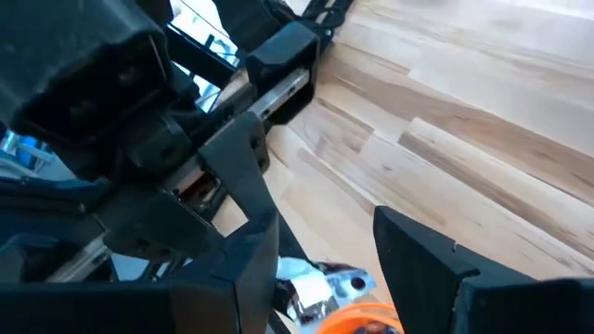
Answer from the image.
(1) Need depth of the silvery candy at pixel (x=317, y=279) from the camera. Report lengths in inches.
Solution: ~3.8 in.
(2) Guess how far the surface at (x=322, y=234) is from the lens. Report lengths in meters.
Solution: ~0.455 m.
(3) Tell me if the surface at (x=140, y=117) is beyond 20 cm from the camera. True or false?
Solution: False.
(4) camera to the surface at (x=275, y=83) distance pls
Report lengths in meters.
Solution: ~0.154 m.
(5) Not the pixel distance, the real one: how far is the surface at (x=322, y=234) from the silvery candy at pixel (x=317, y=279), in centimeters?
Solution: ~36.5 cm.
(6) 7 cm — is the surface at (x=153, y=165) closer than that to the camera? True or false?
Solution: False.
